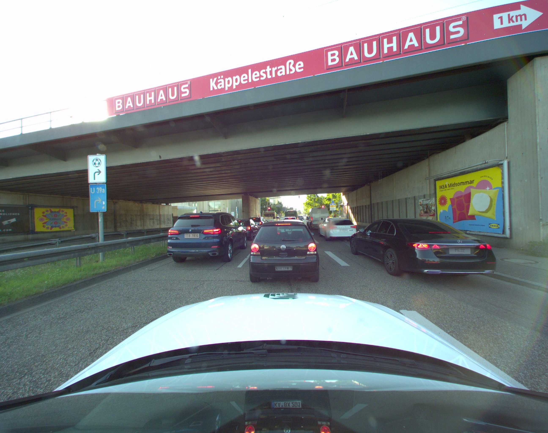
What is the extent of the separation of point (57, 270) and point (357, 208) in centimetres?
2662

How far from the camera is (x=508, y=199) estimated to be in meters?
7.33

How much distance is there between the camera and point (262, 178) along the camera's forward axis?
62.5ft

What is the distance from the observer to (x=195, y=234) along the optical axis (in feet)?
21.2

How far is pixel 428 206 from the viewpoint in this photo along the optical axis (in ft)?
39.1

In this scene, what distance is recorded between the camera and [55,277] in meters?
4.69

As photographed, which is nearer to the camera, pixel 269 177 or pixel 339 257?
pixel 339 257

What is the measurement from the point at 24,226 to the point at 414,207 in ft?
113

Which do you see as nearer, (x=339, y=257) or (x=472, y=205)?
(x=339, y=257)

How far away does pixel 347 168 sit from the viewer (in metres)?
16.3

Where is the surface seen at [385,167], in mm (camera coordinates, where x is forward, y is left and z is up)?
(16539, -8669, 3780)

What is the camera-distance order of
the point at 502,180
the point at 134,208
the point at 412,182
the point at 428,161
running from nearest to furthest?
the point at 502,180 → the point at 428,161 → the point at 412,182 → the point at 134,208

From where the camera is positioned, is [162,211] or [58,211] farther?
[162,211]

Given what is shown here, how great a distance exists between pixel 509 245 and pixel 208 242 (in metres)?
10.5

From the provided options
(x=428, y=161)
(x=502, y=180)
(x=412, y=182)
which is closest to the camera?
(x=502, y=180)

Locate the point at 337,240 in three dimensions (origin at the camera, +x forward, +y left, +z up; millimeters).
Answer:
(12711, -3672, -1572)

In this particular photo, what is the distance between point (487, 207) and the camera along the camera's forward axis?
26.6 feet

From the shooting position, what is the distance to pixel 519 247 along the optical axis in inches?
259

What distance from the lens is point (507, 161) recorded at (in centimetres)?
734

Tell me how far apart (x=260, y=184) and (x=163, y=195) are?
15141mm

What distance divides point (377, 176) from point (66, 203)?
34940 mm

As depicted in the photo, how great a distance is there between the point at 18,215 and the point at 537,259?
115 ft

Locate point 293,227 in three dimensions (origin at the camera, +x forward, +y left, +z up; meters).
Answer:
(4.64, -0.36, -0.27)
